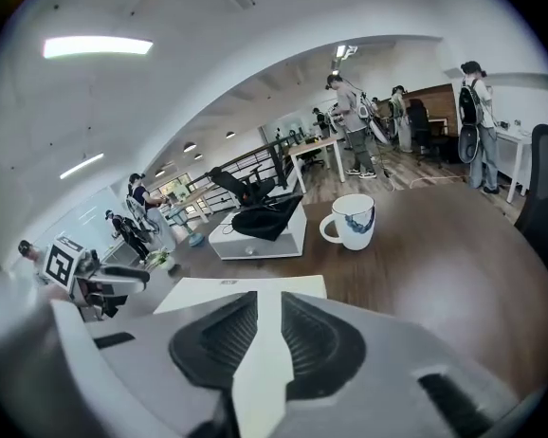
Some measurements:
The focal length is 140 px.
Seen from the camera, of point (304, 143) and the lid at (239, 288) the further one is point (304, 143).
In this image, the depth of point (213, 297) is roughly 0.217 m.
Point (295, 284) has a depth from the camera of 0.186 m.
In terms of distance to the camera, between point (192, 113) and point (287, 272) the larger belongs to point (192, 113).
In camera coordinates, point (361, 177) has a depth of 2.194 m.
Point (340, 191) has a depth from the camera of 2.088 m.
